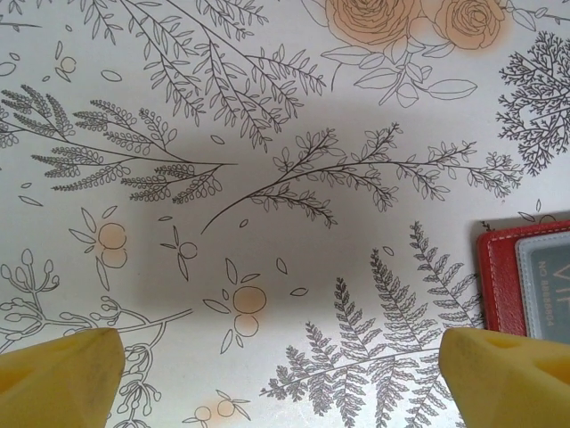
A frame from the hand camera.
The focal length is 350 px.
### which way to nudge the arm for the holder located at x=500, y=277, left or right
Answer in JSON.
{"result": "right"}

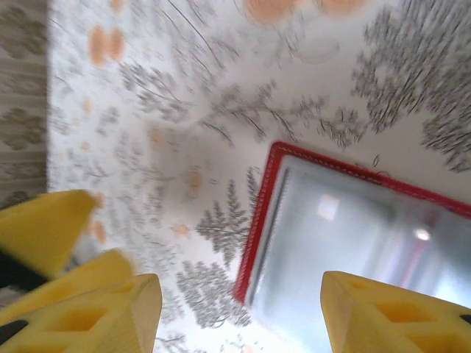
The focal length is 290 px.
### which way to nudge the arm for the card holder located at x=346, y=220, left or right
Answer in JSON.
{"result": "right"}

